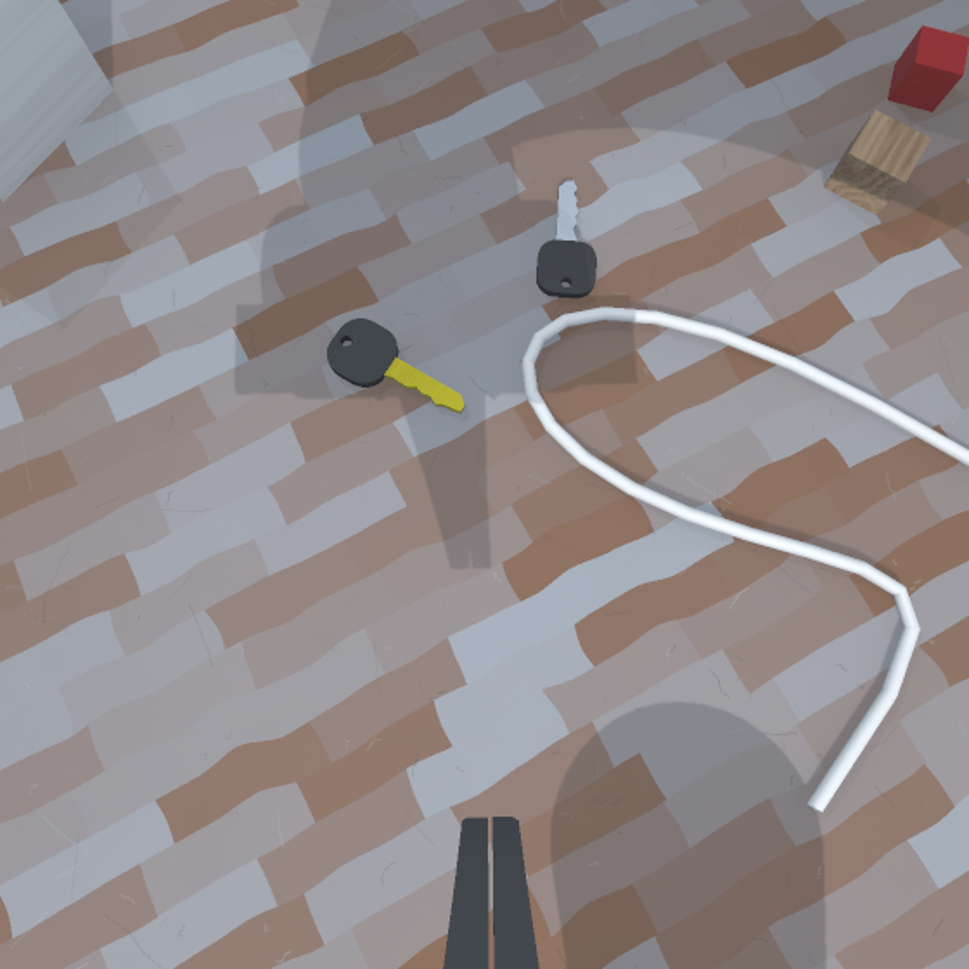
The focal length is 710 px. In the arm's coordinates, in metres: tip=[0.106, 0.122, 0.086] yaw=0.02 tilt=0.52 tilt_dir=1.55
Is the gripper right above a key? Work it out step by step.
Key: pixel (383, 364)
Spot straight below the gripper: (485, 783)
Gap right in the image ≈ -0.034 m
Gap up in the image ≈ 0.136 m
Image right, in the arm's axes = (cos(yaw), sin(yaw)) = (cos(0.02), sin(0.02)) = (1.000, 0.020)
Image up, in the arm's axes = (-sin(yaw), cos(yaw)) = (-0.020, 1.000)
Move = gap right × image right + gap up × image up = -0.034 × (1.000, 0.020) + 0.136 × (-0.020, 1.000) = (-0.037, 0.135) m
New position = tip + move = (0.106, 0.122) + (-0.037, 0.135) = (0.069, 0.257) m
Length of the move = √((-0.037)² + 0.135²) = 0.140 m
Lined up (within 0.02 m)? 0.140 ≥ 0.02, so no
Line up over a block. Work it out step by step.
Block: pixel (878, 163)
Spot straight below the gripper: (485, 783)
Gap right in the image ≈ 0.139 m
Gap up in the image ≈ 0.205 m
Image right, in the arm's axes = (cos(yaw), sin(yaw)) = (cos(0.02), sin(0.02)) = (1.000, 0.020)
Image up, in the arm's axes = (-sin(yaw), cos(yaw)) = (-0.020, 1.000)
Move = gap right × image right + gap up × image up = 0.139 × (1.000, 0.020) + 0.205 × (-0.020, 1.000) = (0.135, 0.208) m
New position = tip + move = (0.106, 0.122) + (0.135, 0.208) = (0.241, 0.330) m
Length of the move = √(0.135² + 0.208²) = 0.248 m
Already lined up (within 0.02 m)? 0.248 ≥ 0.02, so no
